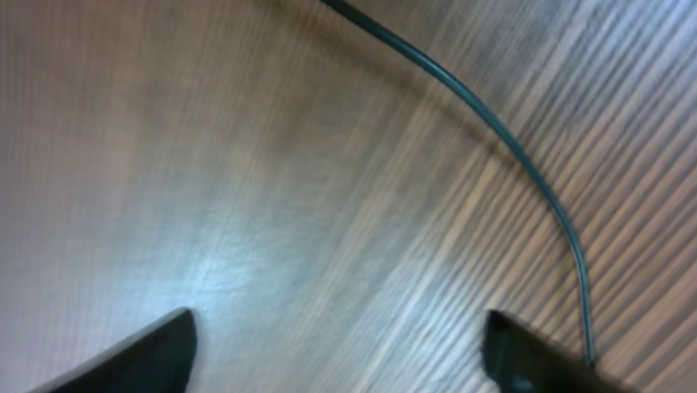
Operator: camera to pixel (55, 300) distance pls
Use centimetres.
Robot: 15.1 cm or so.
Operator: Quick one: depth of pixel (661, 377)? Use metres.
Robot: 0.183 m, roughly.
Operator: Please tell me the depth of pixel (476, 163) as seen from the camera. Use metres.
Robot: About 0.133 m from the camera.
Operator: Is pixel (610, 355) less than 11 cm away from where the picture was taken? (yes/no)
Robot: No
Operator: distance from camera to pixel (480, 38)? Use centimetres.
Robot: That's 11.6 cm.
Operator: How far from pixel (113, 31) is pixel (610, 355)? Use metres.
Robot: My estimate is 0.247 m.
